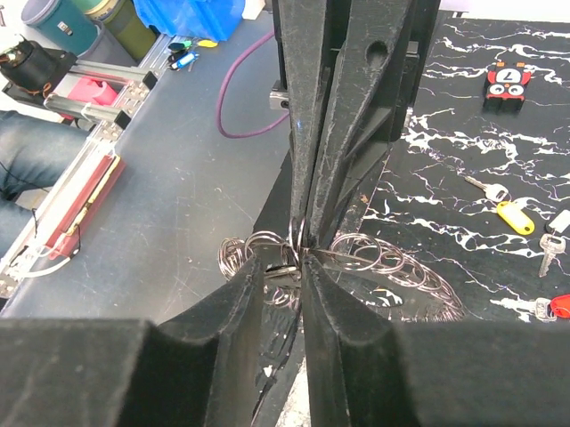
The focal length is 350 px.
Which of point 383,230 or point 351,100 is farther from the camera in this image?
point 383,230

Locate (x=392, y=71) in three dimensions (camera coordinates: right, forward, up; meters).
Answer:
(0.047, 0.151, 0.063)

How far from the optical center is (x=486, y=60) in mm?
532

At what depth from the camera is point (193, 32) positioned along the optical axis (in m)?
0.767

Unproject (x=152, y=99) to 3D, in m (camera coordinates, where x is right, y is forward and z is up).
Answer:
(-0.283, 0.742, 0.252)

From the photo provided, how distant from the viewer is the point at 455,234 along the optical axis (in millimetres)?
442

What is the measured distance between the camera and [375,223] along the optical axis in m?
0.479

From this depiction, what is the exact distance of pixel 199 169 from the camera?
61.7 centimetres

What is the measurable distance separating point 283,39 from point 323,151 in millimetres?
48

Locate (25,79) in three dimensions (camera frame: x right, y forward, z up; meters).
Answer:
(-0.602, 0.799, 0.318)

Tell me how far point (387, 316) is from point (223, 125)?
43.3 centimetres

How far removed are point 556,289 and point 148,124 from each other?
0.720 metres

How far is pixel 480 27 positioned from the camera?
561mm

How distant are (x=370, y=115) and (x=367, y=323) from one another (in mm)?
114

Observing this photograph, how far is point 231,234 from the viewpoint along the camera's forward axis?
1.775 feet

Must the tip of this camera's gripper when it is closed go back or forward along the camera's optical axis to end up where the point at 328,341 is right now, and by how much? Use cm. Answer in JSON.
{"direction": "back", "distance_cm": 8.6}

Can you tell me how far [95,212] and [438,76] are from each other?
641 millimetres

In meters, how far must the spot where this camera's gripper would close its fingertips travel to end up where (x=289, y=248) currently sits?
0.007

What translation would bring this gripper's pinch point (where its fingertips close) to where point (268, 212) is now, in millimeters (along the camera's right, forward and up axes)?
(-24, 387, 27)

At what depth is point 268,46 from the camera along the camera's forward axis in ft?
2.290

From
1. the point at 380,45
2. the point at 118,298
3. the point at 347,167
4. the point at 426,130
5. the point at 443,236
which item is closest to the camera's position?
the point at 380,45

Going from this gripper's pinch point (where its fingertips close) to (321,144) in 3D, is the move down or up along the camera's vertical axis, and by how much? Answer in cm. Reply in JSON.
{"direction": "up", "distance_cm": 5.0}

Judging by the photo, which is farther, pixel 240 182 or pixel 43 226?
pixel 43 226

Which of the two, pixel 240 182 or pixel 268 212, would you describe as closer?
pixel 268 212

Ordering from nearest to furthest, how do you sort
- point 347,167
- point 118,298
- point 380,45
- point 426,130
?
1. point 380,45
2. point 347,167
3. point 426,130
4. point 118,298

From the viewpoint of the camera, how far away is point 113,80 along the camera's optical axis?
31.13 inches

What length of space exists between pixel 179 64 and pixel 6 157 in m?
0.466
